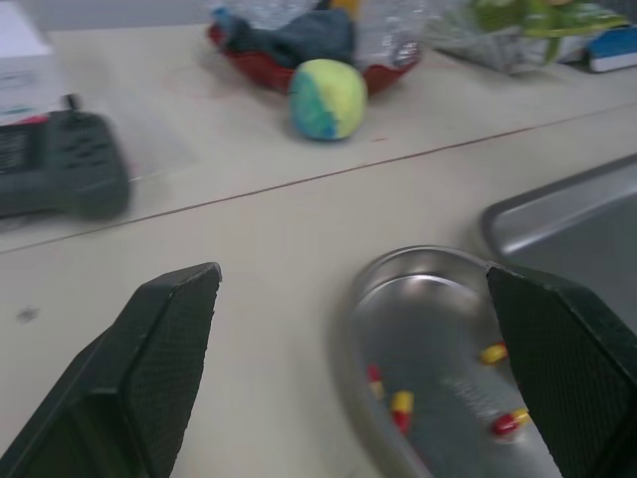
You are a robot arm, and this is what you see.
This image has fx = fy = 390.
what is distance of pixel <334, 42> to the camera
Estimated at 38.7 centimeters.
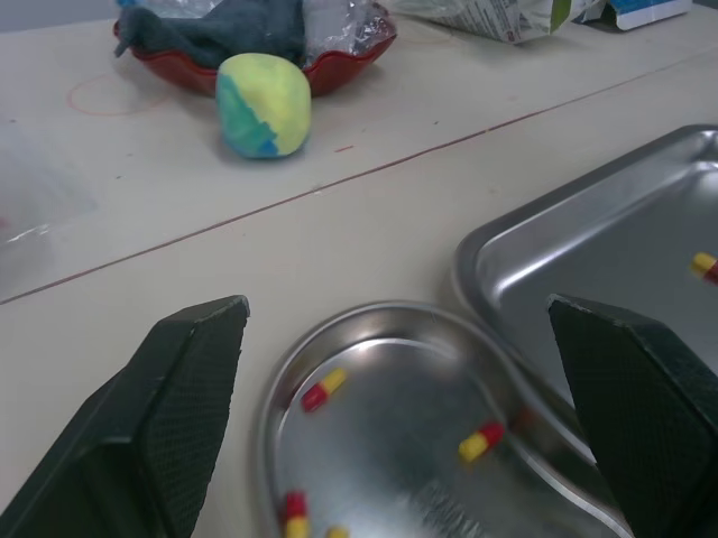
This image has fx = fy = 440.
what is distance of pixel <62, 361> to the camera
Estimated at 19.4 centimeters.
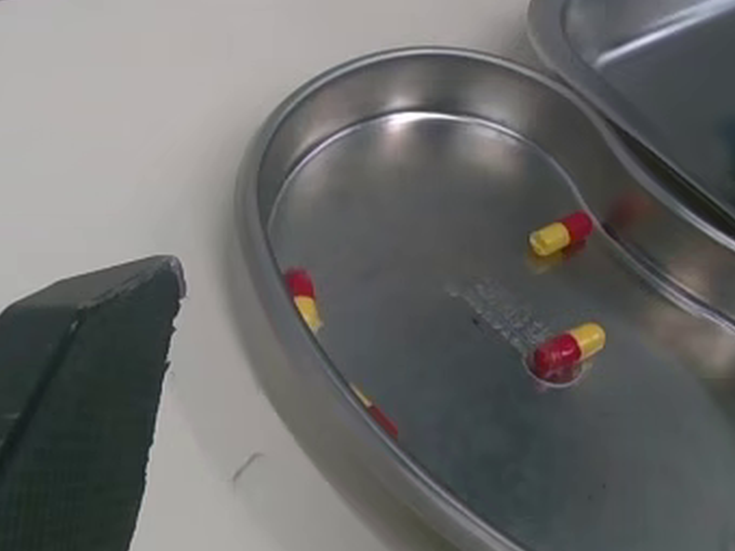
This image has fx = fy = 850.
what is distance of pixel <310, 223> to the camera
Estimated at 23.5 centimeters.
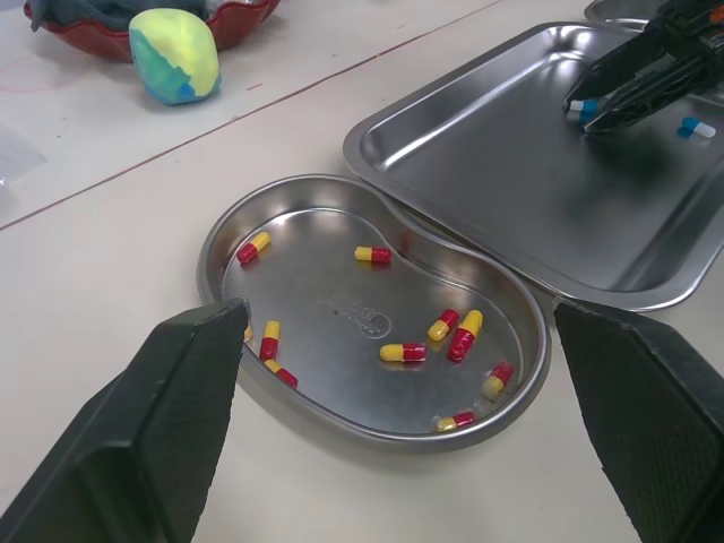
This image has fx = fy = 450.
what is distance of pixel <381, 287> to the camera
Estimated at 23.3 centimeters.
